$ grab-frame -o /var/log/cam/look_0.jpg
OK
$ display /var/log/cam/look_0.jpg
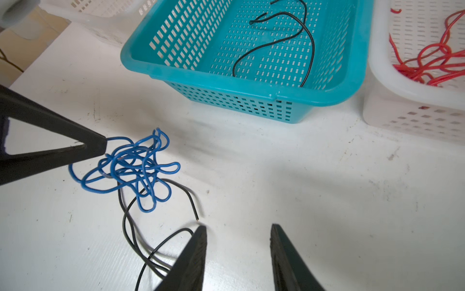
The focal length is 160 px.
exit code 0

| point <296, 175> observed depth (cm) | 21.1 |
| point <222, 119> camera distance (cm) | 26.2 |
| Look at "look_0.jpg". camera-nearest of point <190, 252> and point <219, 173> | point <190, 252> |
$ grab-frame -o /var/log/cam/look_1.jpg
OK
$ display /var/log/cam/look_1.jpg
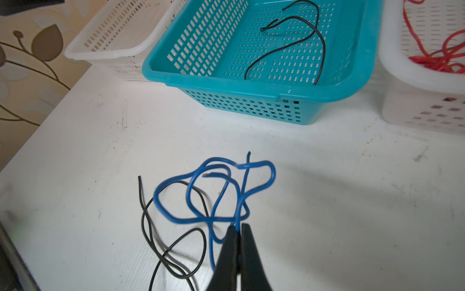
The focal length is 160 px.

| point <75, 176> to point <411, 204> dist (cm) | 53.4 |
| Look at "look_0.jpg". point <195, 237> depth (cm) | 8.3 |
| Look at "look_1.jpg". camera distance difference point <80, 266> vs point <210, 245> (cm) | 4.2 |
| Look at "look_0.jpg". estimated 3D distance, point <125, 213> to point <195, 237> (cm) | 20.1 |
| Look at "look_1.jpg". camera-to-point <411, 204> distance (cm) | 16.3 |
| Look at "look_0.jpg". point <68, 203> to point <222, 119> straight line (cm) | 27.1 |
